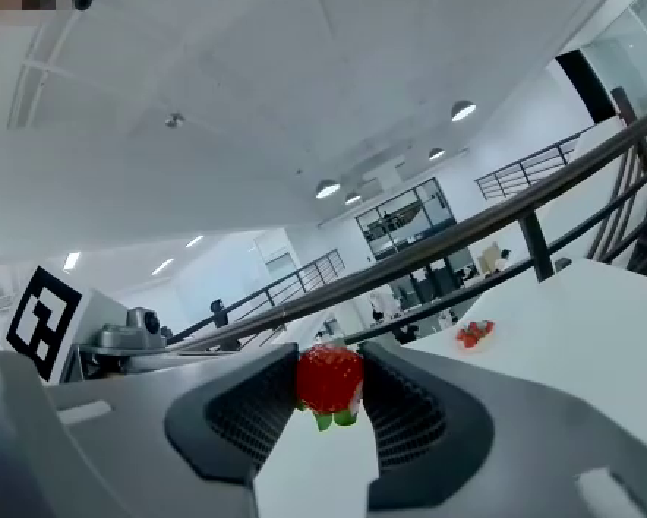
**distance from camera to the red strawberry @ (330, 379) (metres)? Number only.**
0.094

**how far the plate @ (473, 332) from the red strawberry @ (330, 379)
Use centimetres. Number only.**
56.1

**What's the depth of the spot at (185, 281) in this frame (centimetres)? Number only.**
646.7

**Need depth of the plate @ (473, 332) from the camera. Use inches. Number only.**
19.2

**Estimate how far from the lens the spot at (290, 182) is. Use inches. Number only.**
202.5

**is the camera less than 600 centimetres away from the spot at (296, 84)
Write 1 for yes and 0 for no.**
1

